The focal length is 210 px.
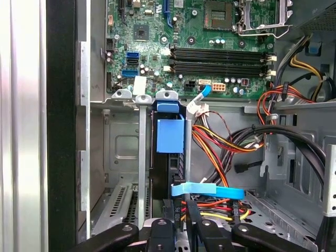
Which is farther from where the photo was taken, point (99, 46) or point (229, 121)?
point (229, 121)

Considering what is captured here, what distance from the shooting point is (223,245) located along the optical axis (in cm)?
8.8

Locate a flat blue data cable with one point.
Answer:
(209, 191)

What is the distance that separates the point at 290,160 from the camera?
26.6 cm

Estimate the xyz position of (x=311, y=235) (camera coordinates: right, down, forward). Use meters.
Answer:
(0.149, 0.111, 0.214)

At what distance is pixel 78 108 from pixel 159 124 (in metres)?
0.06

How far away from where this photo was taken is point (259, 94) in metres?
0.31

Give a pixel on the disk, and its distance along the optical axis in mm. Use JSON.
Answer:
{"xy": [171, 133], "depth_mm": 161}

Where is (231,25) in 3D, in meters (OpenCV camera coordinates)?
(0.091, -0.150, 0.298)

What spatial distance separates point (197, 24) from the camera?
29.6cm

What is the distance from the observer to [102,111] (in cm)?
29.8

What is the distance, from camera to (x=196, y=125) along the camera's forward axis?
28.5 centimetres

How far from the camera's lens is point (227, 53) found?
29.5 centimetres

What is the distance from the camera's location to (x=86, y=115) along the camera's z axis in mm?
148

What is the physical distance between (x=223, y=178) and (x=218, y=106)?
0.12 metres

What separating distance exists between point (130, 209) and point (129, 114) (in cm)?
13.8

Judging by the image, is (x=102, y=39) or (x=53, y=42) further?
(x=102, y=39)

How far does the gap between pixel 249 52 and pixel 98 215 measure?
28.9 cm

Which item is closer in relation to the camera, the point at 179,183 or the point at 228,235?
the point at 228,235
